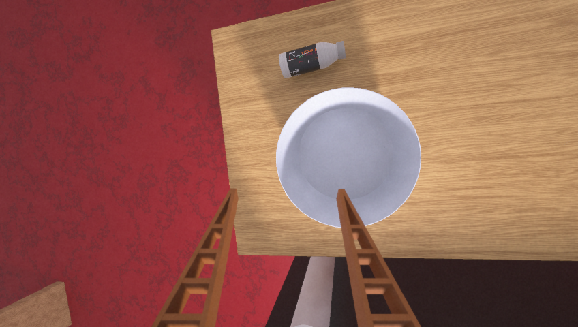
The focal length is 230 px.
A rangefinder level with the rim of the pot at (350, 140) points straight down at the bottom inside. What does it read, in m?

approx. 0.123 metres

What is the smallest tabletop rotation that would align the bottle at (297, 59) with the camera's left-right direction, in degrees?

approx. 11 deg

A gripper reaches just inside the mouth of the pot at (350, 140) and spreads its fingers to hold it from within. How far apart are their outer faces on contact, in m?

approx. 0.209 metres

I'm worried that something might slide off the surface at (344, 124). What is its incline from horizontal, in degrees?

approx. 0 deg

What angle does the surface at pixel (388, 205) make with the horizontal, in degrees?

approx. 86 deg

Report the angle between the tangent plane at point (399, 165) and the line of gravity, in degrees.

approx. 7 deg

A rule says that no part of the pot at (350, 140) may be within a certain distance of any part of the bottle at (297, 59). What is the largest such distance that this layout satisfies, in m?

approx. 0.075 metres

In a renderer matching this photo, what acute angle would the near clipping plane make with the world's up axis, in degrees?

approx. 75 deg

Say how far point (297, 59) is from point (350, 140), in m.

approx. 0.184 metres

